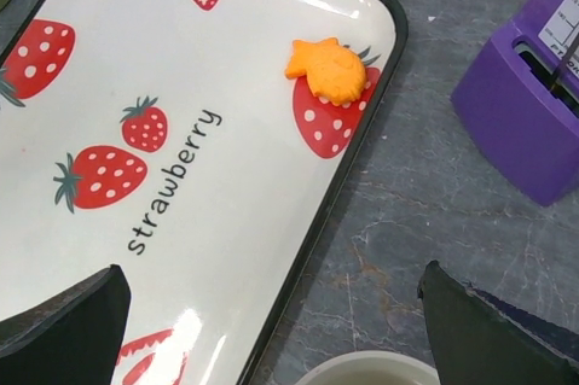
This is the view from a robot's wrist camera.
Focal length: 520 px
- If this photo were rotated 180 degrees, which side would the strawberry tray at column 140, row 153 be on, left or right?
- Right.
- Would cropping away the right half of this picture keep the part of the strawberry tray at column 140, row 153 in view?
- Yes.
